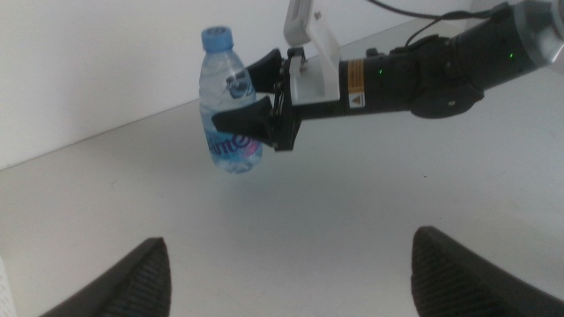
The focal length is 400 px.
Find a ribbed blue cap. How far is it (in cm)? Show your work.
Pixel: (216, 35)
Opposite edges: (202, 40), (231, 37)
Apparent size = √((231 − 202)² + (40 − 37)²) = 29 px
Real size ≈ 2.8 cm
Distance = focal length × real size / apparent size = 400 × 2.8 / 29 = 38.6 cm
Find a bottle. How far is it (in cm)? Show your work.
Pixel: (226, 84)
Opposite edges: (218, 26), (237, 173)
Apparent size = √((237 − 218)² + (173 − 26)²) = 148 px
Real size ≈ 15.4 cm
Distance = focal length × real size / apparent size = 400 × 15.4 / 148 = 41.6 cm
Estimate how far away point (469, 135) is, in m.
0.562
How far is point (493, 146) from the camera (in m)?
0.543
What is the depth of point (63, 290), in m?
0.423
